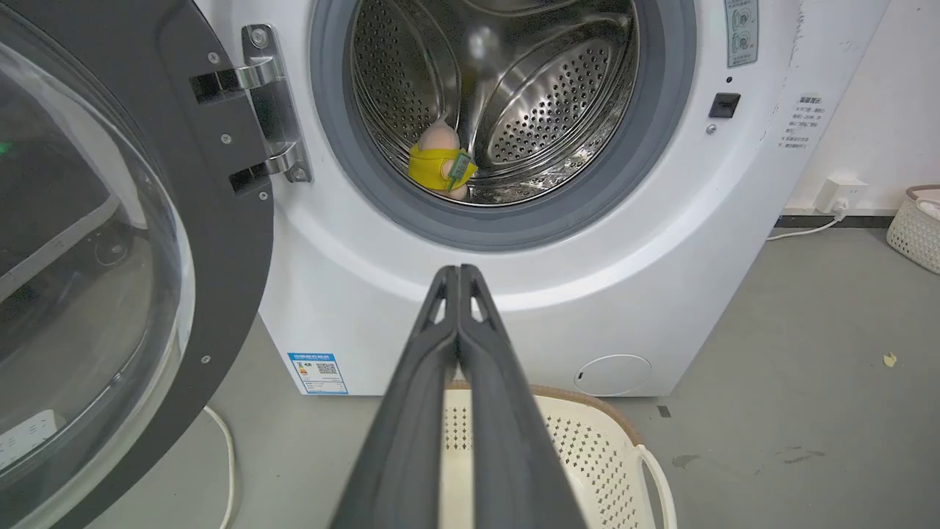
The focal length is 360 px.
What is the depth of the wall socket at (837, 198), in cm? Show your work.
Actual size ~ 11.1 cm
Edges: (829, 213), (851, 175)
Apparent size = sqrt((851 - 829)**2 + (213 - 175)**2) = 44 px
Depth = focal length * actual size / apparent size = 360 * 11.1 / 44 = 90.8 cm
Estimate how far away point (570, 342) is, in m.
0.499
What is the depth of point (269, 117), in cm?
33.3
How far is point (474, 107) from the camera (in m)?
0.588
